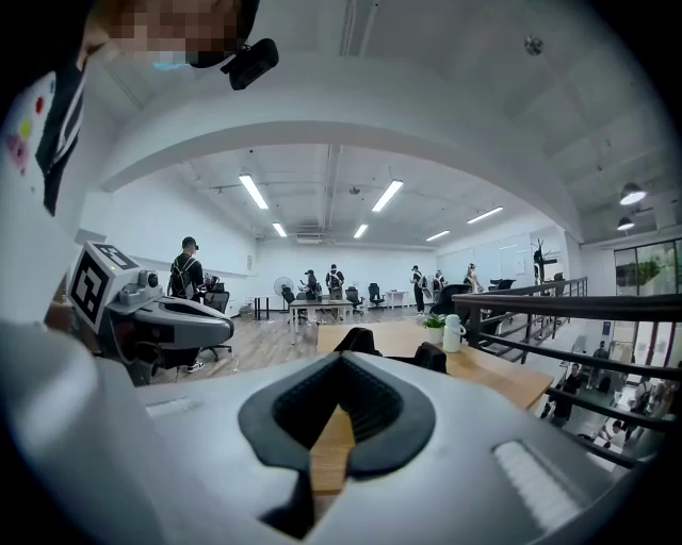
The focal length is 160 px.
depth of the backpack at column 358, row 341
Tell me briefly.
Roughly 1.5 feet from the viewpoint.

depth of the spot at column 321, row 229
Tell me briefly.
Roughly 19.2 feet from the viewpoint.

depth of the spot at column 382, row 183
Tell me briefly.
Roughly 11.8 feet from the viewpoint.

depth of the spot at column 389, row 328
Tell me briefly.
Roughly 3.9 feet from the viewpoint.

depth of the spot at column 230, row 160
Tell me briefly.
Roughly 7.4 feet from the viewpoint.

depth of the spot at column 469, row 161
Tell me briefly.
Roughly 3.4 feet from the viewpoint.

